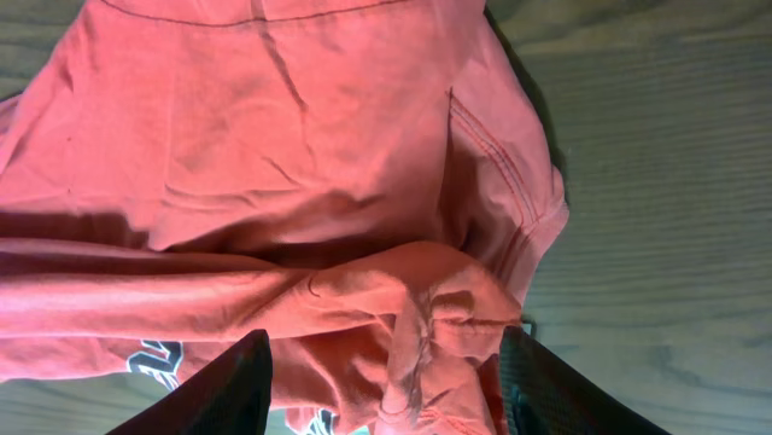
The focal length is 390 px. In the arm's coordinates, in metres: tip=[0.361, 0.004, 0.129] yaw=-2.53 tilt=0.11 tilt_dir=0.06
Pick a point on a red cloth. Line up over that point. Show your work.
Red cloth: at (304, 134)
Where the gripper would land: (407, 189)
Gap right in the picture ~ -0.059 m
Gap up in the picture ~ 0.029 m
Picture right, in the arm's axes = (cos(yaw), sin(yaw)) = (cos(-2.53), sin(-2.53)) = (-0.819, -0.574)
Picture up, in the arm's axes = (-sin(yaw), cos(yaw)) = (0.574, -0.819)
Move = gap right * picture right + gap up * picture up = -0.059 * (-0.819, -0.574) + 0.029 * (0.574, -0.819) = (0.065, 0.010) m
Target = tip + move = (0.361, 0.004) + (0.065, 0.010) = (0.426, 0.014) m
Length of the move = sqrt(0.065**2 + 0.010**2) = 0.066 m
Lined up before moving (within 0.02 m)? 0.066 >= 0.02, so no
